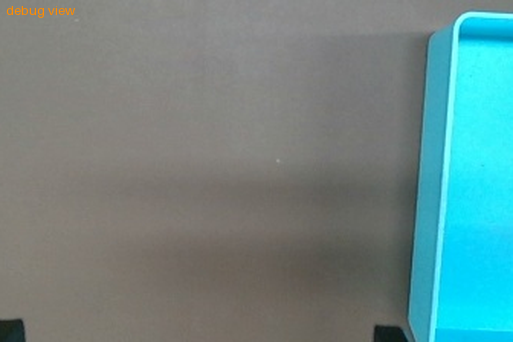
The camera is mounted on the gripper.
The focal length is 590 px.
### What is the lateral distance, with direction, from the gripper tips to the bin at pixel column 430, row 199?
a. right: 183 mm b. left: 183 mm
a

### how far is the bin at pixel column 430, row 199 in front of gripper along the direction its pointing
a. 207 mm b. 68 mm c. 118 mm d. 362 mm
d

